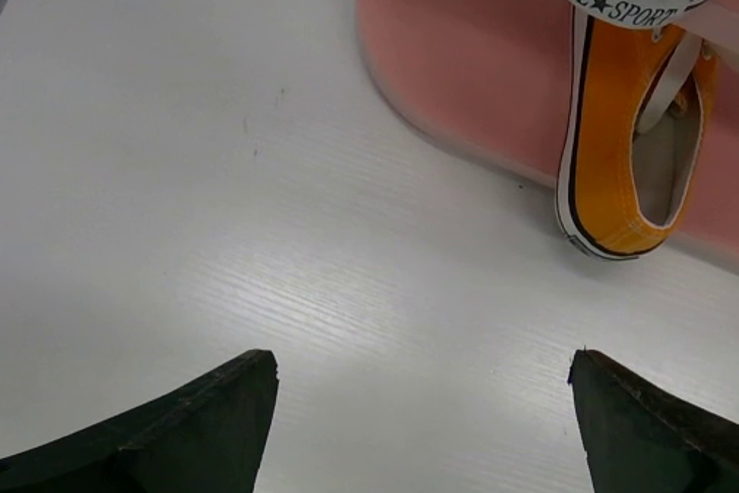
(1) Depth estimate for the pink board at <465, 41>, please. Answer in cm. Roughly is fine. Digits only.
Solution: 34
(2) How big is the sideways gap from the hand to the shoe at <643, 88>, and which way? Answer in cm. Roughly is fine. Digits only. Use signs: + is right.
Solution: 11
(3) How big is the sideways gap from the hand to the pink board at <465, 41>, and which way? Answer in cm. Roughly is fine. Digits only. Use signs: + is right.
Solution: 2
